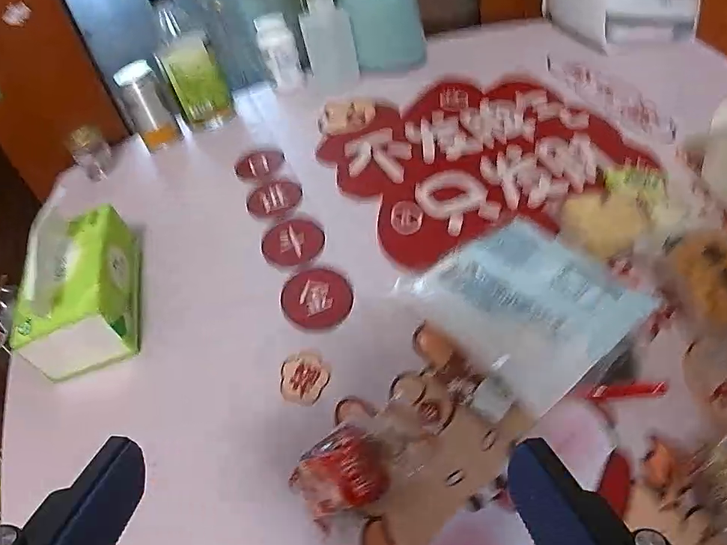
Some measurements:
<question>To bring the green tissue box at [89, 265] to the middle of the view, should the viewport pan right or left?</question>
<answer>left</answer>
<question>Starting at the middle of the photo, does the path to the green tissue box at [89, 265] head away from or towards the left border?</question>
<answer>towards</answer>
